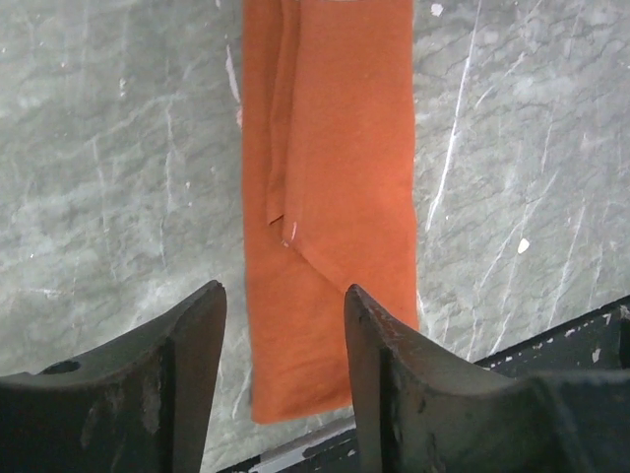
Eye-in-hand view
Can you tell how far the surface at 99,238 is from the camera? 18.9 centimetres
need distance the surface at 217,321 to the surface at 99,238 9.3 centimetres
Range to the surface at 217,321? 13.0 centimetres
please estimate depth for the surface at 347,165 21.4 centimetres
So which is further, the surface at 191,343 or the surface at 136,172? The surface at 136,172
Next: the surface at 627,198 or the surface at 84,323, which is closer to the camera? The surface at 84,323
